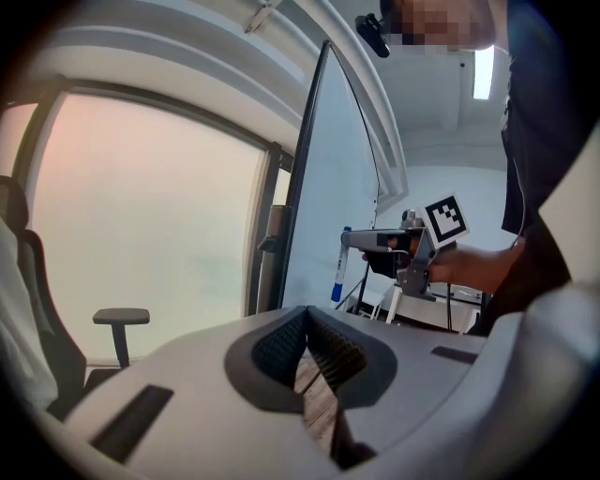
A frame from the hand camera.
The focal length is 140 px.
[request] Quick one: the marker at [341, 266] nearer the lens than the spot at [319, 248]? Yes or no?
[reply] Yes.
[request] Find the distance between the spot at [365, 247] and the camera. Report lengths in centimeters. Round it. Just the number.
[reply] 21
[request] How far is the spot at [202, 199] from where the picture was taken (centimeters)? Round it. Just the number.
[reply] 80
